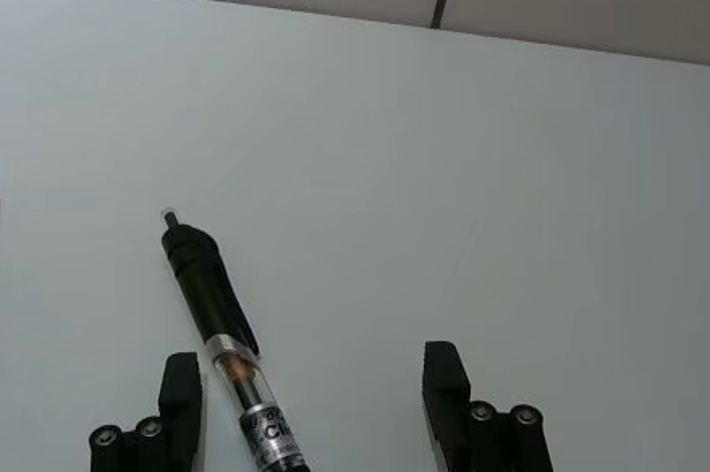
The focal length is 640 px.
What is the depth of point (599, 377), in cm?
20.7
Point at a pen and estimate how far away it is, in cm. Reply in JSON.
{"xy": [191, 249], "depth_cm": 21.1}
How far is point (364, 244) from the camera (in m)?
0.234
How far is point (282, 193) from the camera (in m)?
0.247
